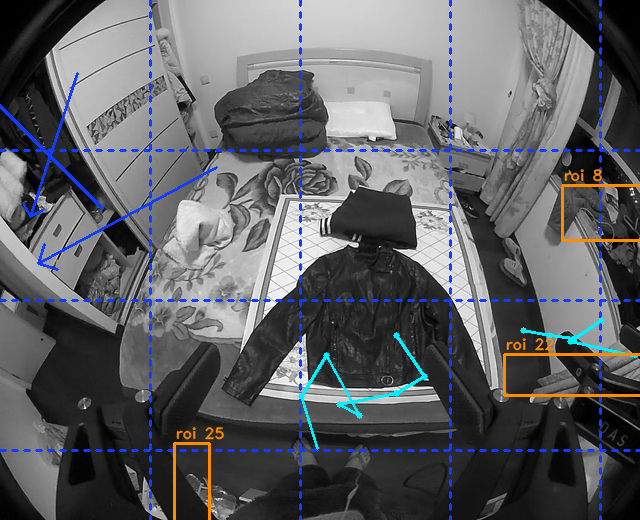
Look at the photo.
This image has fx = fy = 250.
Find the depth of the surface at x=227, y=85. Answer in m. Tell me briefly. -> It's roughly 1.54 metres from the lens.
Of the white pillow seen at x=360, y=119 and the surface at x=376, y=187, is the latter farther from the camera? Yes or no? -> no
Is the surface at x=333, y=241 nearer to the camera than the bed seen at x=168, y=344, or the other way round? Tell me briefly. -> The bed seen at x=168, y=344 is closer to the camera.
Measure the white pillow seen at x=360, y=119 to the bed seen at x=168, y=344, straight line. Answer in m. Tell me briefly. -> They're about 1.74 metres apart.
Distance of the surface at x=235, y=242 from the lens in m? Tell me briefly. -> It's roughly 1.00 metres from the lens.
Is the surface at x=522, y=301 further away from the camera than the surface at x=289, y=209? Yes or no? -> yes
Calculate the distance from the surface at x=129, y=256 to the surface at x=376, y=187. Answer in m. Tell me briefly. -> Around 1.83 metres, point to point.
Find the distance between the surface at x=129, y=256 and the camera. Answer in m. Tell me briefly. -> Roughly 1.48 metres.
